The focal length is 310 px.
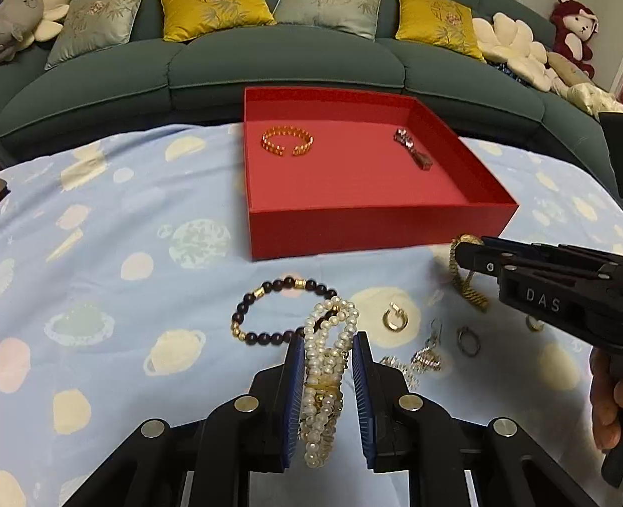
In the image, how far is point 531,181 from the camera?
15.02 inches

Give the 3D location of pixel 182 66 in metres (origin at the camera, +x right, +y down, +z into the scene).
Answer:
(-0.369, -0.523, 0.703)

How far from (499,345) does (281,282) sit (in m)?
0.173

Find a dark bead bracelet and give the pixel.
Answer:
(273, 308)

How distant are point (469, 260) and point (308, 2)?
1223mm

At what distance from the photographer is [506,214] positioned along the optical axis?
0.245 meters

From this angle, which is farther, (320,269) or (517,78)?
(517,78)

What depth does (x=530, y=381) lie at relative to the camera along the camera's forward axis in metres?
0.179

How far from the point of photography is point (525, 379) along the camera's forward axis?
0.180m

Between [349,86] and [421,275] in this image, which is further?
[349,86]

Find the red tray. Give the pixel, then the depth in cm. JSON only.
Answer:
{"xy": [378, 226], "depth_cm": 22.7}

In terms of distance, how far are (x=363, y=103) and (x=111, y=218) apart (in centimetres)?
33.6

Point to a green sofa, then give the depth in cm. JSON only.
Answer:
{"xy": [279, 62], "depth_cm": 74.7}

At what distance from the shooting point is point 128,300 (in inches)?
7.74

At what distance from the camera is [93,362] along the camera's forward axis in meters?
0.161

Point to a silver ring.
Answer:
[467,341]

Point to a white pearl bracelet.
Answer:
(327,381)

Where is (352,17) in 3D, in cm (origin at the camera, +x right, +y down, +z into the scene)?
(14.1, -92.4, 94.8)

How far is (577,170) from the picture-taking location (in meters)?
0.481

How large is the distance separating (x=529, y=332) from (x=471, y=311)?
61 mm

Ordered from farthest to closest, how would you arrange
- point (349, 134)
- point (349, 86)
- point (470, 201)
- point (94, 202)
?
point (349, 86), point (349, 134), point (470, 201), point (94, 202)

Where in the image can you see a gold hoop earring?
(394, 318)

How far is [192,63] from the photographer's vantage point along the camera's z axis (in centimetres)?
70.7
